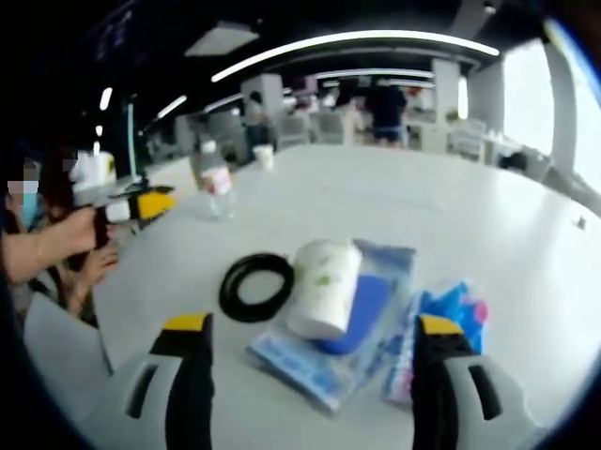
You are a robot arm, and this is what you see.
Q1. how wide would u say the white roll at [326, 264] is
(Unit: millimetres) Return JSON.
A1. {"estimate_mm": 54}

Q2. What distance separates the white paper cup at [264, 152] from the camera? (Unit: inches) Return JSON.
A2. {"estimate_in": 27.4}

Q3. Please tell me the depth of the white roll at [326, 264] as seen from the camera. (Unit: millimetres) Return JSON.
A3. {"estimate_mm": 174}

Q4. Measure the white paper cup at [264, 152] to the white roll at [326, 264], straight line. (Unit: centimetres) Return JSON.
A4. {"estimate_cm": 63.9}

